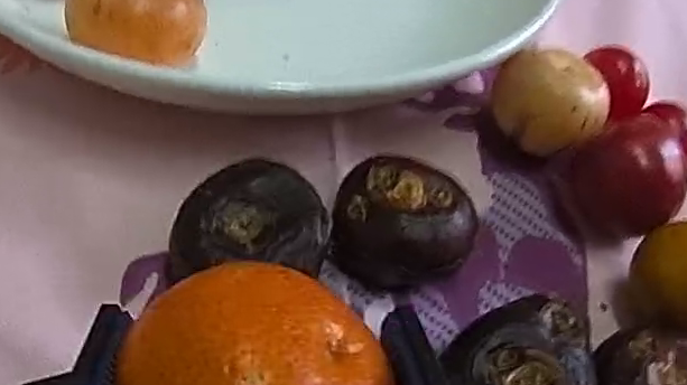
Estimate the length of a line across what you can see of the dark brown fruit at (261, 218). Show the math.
Actual size ≈ 4.0 cm
Opposite edges: (173, 222), (328, 215)
Apparent size = √((328 − 173)² + (222 − 215)²) = 155 px
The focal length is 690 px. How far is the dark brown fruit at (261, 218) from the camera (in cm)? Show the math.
Depth = focal length × actual size / apparent size = 690 × 4.0 / 155 = 17.8 cm
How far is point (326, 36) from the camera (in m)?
0.243
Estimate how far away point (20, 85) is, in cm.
22.6
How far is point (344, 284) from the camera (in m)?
0.186
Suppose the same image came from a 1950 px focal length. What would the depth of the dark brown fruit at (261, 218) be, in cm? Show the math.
Depth = focal length × actual size / apparent size = 1950 × 4.0 / 155 = 50.3 cm
